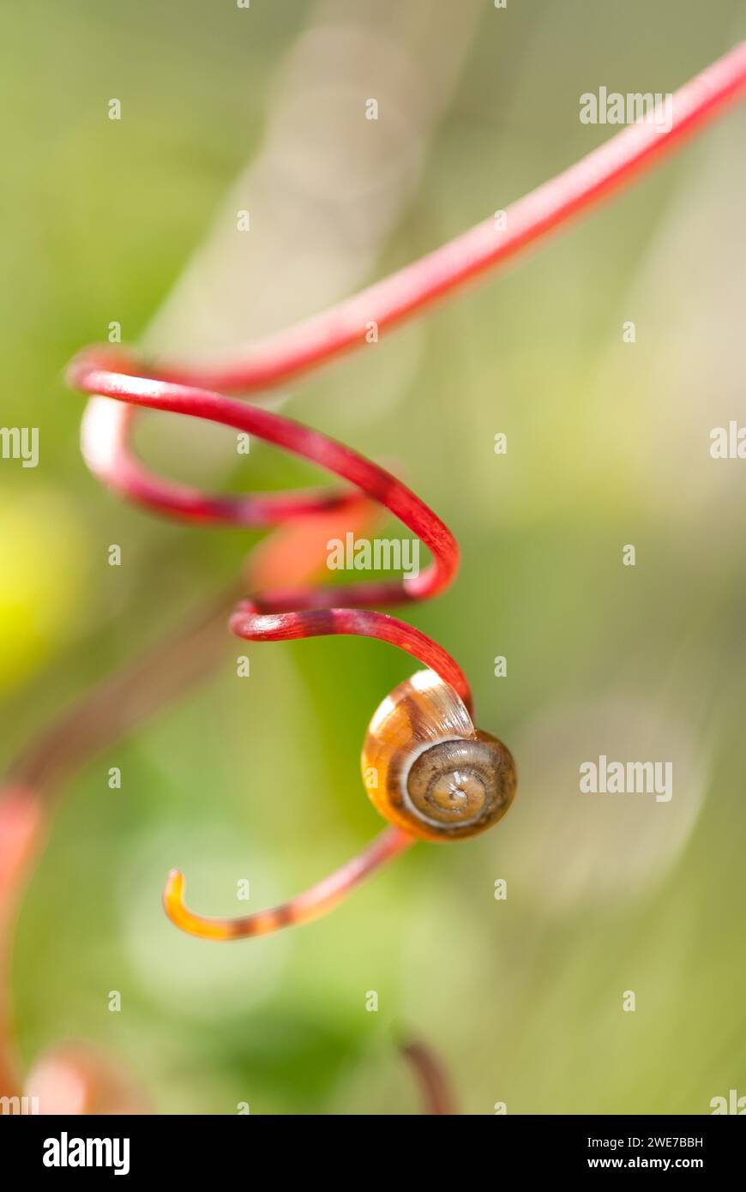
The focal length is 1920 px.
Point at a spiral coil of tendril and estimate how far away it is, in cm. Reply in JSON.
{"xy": [273, 605], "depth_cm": 9.1}
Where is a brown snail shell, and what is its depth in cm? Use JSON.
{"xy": [435, 763], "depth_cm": 7.8}
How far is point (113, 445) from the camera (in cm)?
9.4
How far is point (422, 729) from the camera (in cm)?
7.7
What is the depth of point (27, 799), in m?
0.10
